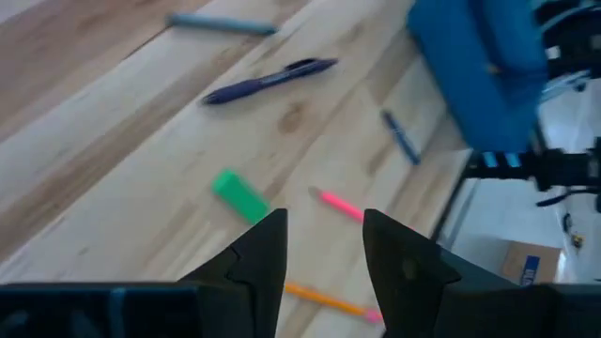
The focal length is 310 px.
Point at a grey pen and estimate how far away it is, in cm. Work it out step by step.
Position in the image: (221, 23)
Edge pixels: (167, 18), (277, 30)
Size in pixels = sqrt((277 - 167)^2 + (30 - 18)^2) = 111 px
Actual size ≈ 8.7 cm
Distance = focal length * actual size / size in pixels = 310 * 8.7 / 111 = 24.3 cm
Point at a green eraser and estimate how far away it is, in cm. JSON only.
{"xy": [239, 196], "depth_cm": 23.4}
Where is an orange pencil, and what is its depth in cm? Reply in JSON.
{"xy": [329, 300], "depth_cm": 29.1}
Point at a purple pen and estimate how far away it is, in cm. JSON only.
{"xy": [268, 81], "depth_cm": 24.7}
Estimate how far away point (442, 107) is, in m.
0.428
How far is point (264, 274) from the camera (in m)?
0.065
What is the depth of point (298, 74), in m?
0.266
